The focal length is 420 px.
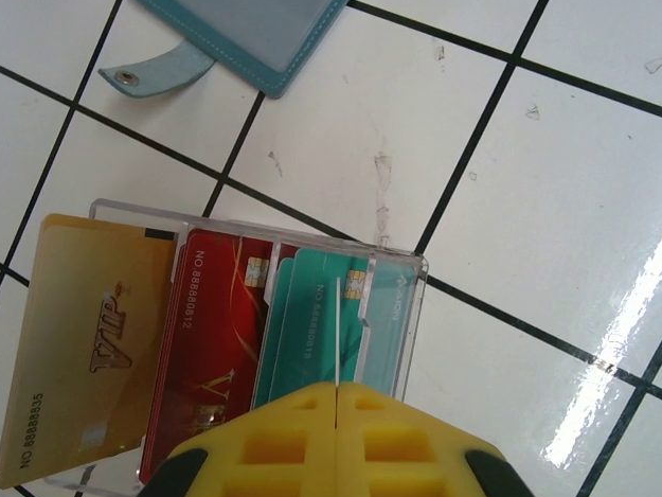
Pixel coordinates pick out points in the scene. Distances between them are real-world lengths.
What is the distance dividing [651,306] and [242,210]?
176 millimetres

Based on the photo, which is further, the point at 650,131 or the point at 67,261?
the point at 650,131

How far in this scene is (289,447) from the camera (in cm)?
7.1

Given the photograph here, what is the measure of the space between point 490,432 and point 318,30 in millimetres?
191

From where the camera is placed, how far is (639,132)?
0.163 meters

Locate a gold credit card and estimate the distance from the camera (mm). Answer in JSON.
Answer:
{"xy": [79, 356], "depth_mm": 143}

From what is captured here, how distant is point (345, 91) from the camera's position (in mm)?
192

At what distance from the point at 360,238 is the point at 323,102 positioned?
0.066 meters

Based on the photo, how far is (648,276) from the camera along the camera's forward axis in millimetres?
160

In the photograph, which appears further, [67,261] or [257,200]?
[257,200]

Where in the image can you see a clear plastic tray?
(412, 314)

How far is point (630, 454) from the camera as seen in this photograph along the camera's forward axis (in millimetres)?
159

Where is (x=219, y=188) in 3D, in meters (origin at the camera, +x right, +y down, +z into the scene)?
(-0.054, -0.029, 0.205)

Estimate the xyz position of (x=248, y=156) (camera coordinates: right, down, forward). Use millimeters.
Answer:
(-40, -44, 202)

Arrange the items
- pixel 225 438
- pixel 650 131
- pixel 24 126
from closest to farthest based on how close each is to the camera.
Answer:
pixel 225 438 < pixel 650 131 < pixel 24 126

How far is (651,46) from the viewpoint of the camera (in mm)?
164

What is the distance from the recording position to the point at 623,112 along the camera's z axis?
16.5cm

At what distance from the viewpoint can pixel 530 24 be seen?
0.573 ft

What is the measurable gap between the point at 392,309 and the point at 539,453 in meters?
0.083
